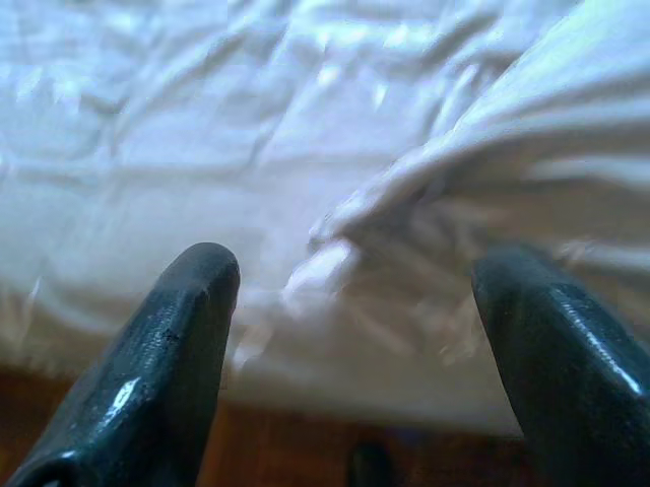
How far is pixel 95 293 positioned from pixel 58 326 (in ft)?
0.12

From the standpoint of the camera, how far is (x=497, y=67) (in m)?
0.30

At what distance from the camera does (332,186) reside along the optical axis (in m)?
0.28

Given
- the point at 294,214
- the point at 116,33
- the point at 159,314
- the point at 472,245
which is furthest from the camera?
the point at 116,33

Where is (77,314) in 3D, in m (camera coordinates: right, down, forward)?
(-0.167, 0.048, 0.272)

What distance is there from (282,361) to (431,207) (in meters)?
0.13

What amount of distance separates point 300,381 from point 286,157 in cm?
14.9

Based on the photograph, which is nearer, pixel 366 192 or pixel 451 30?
pixel 366 192

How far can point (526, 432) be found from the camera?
79mm

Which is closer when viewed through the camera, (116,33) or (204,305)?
(204,305)

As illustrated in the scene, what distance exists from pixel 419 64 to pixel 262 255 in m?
0.18

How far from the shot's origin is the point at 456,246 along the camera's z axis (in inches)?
8.11

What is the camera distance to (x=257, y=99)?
11.98 inches

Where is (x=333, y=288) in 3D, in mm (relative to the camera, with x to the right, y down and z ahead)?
(3, 28, 251)

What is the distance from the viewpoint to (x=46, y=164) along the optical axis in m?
0.30

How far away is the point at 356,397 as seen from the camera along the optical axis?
0.25 m

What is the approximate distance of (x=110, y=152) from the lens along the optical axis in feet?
0.97

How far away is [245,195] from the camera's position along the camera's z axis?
279 mm

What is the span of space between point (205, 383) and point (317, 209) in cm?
20.3

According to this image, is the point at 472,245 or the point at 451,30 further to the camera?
the point at 451,30

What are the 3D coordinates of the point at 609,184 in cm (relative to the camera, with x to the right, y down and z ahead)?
(10.9, -2.3, 15.9)

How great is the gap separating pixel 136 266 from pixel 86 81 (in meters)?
0.16

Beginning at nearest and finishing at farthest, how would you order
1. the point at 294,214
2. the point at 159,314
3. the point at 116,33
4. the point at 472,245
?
the point at 159,314 < the point at 472,245 < the point at 294,214 < the point at 116,33
